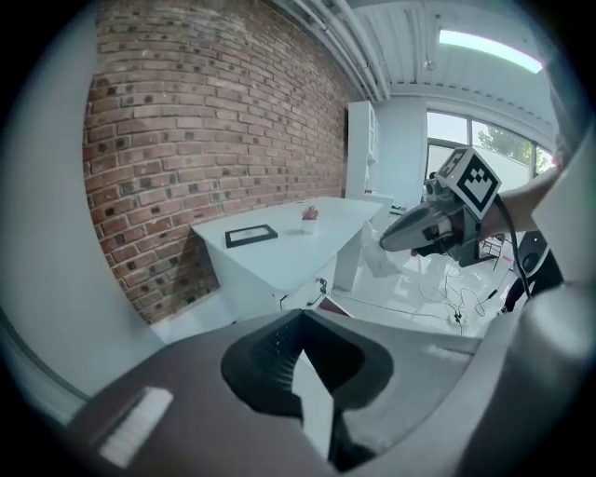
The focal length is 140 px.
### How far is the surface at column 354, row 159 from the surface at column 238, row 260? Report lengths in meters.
approx. 1.758 m

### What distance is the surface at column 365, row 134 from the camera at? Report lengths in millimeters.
approx. 1310 mm

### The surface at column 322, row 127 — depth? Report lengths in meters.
approx. 1.111 m

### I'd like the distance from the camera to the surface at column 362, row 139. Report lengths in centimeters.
approx. 134.6 cm

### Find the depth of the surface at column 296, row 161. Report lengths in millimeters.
approx. 986 mm

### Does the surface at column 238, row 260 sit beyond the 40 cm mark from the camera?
no

